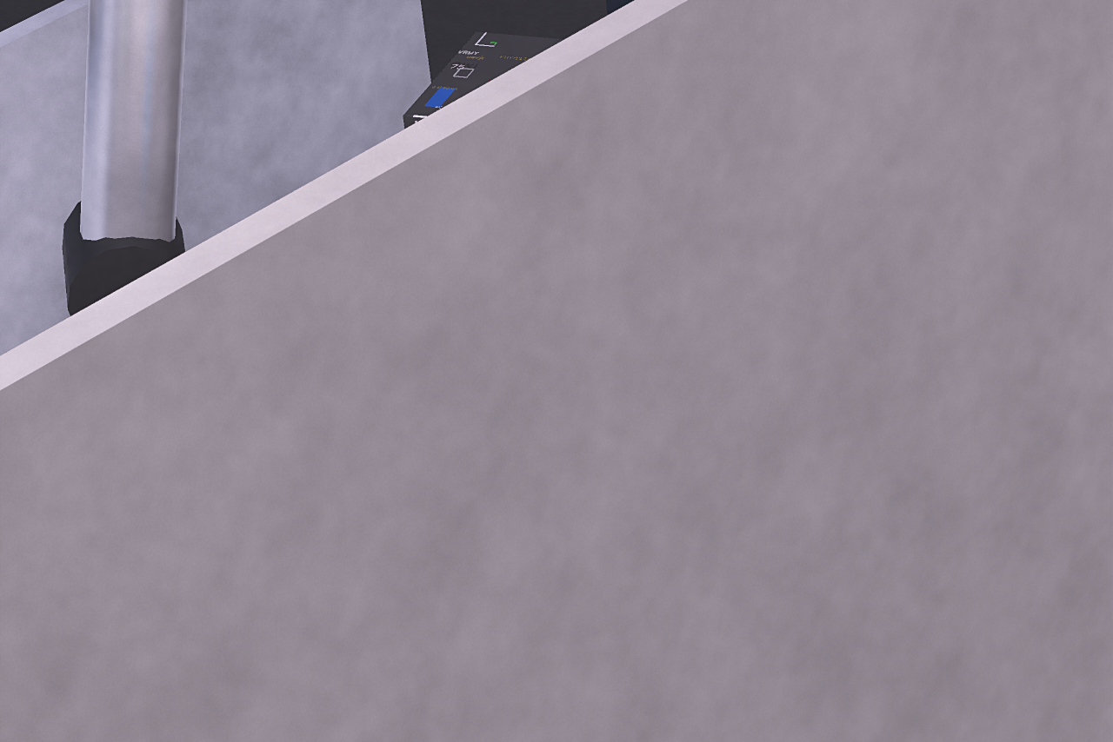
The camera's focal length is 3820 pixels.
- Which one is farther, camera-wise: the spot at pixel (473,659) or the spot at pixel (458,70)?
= spot at pixel (458,70)
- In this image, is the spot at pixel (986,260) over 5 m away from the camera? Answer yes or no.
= No.
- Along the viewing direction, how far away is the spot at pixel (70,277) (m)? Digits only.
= 2.45
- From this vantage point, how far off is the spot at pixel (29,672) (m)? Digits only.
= 1.48
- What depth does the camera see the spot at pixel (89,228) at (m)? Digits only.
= 2.46
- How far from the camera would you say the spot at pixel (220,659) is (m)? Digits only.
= 1.56
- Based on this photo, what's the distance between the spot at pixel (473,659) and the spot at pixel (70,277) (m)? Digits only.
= 0.84
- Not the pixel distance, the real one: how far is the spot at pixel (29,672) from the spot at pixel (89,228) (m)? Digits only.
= 1.00
